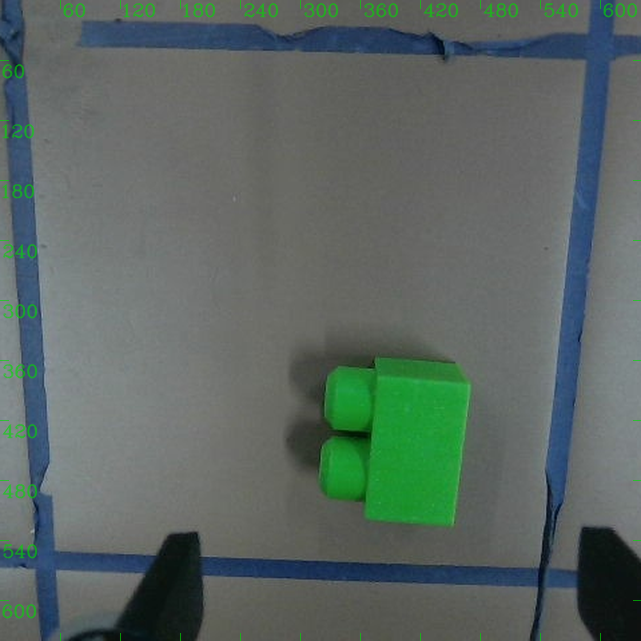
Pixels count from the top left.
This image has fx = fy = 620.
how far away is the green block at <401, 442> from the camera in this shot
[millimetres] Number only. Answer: 250
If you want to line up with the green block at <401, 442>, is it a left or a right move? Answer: right
